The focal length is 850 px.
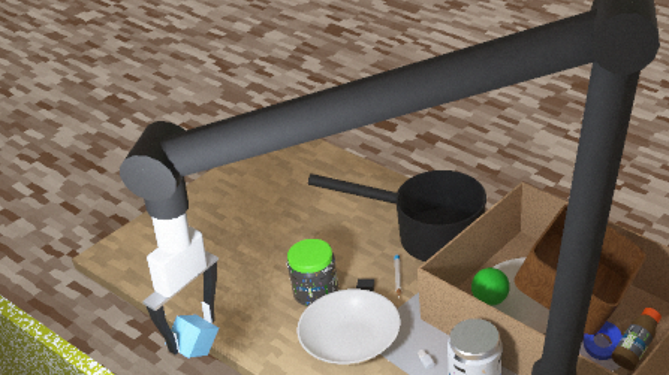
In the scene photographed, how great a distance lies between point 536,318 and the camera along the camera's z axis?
142.8cm

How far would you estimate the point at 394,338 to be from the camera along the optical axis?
54.72 inches

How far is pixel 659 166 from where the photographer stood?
8.943 ft

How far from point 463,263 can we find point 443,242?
63 mm

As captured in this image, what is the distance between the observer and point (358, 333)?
1.456 m

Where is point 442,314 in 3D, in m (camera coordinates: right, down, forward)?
(0.180, 0.213, 1.415)

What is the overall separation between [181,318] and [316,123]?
0.428 m

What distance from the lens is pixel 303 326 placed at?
144.8cm

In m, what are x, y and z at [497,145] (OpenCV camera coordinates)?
(0.561, -0.147, 2.914)

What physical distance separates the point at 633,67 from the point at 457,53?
17.5 cm

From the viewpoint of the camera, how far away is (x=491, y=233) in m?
1.537

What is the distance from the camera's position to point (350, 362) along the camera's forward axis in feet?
4.463

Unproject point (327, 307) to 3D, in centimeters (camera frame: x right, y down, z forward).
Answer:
(-1.2, 20.8, 148.8)

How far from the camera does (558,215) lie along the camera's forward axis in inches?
53.88

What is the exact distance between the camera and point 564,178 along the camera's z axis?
107.41 inches

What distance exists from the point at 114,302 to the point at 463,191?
1243 mm
